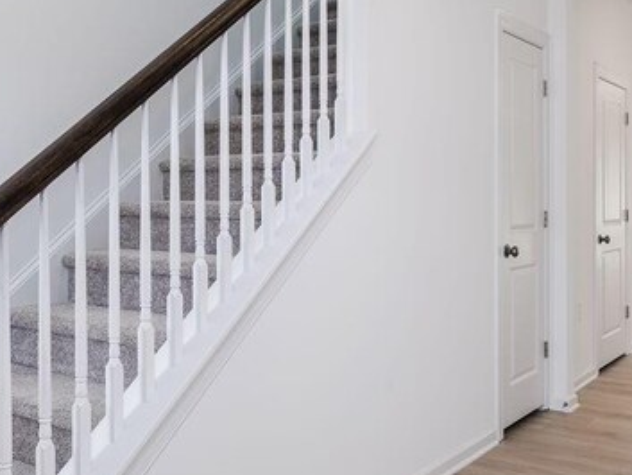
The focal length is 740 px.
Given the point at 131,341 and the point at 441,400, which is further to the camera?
the point at 441,400

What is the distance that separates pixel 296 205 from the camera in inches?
92.7

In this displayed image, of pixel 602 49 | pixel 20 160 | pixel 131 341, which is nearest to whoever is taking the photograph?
pixel 131 341

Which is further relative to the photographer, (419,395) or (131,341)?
(419,395)

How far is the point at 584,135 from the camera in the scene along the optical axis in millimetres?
4494

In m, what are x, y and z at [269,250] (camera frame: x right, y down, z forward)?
(-0.14, 0.04, 2.23)

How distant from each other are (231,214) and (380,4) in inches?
37.3

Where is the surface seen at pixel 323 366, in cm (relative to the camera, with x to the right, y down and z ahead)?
(2, 42, 246)

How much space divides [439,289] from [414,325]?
0.82 ft

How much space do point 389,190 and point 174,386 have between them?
1.22 metres

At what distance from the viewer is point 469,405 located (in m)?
3.41

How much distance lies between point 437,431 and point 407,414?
0.28 m

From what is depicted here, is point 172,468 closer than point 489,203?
Yes

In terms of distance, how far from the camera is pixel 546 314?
13.6 ft

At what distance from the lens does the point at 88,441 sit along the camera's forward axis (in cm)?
172

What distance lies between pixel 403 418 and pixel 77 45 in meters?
1.93

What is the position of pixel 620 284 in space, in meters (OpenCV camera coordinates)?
(2.16, 0.33, 5.31)

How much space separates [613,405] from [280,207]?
2.85m

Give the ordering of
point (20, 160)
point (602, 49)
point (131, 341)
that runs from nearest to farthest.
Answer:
1. point (131, 341)
2. point (20, 160)
3. point (602, 49)

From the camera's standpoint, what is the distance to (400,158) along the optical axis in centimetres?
285

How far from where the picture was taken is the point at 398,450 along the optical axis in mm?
2896

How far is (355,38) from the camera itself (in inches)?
103

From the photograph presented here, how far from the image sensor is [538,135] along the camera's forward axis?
399 centimetres
